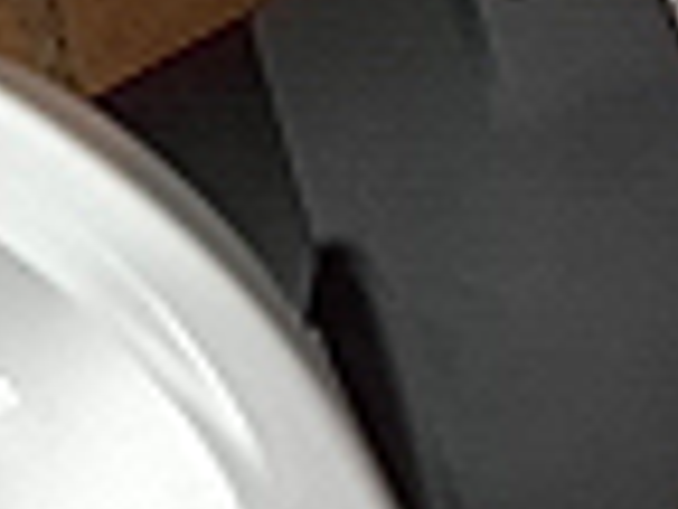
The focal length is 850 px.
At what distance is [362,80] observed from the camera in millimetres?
532

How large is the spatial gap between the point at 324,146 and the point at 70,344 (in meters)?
0.408

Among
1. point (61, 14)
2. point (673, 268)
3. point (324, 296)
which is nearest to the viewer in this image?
point (673, 268)

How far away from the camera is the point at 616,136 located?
0.477 m

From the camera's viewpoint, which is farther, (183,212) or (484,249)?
(484,249)

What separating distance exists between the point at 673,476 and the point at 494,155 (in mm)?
182

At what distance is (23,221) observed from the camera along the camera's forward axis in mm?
107

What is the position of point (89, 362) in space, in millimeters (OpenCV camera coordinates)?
(-43, 19, 143)

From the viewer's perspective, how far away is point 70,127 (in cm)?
10.4

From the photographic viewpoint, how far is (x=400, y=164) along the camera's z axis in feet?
1.714

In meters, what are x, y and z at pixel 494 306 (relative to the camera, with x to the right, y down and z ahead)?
(0.082, 0.028, 0.499)

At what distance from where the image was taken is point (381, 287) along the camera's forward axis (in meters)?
0.523

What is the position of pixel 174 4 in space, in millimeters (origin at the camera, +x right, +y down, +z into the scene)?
(-166, -256, 845)

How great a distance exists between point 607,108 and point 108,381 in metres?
0.392

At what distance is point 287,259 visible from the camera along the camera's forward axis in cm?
57.6

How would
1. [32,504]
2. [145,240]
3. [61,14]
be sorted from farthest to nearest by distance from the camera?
[61,14], [32,504], [145,240]

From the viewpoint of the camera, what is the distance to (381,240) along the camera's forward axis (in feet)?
1.720

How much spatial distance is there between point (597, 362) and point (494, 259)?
74 millimetres

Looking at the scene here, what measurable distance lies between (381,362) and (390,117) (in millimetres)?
146

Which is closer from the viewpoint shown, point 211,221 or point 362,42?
point 211,221

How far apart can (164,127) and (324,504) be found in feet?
1.833

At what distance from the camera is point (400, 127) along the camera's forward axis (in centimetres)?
52.3
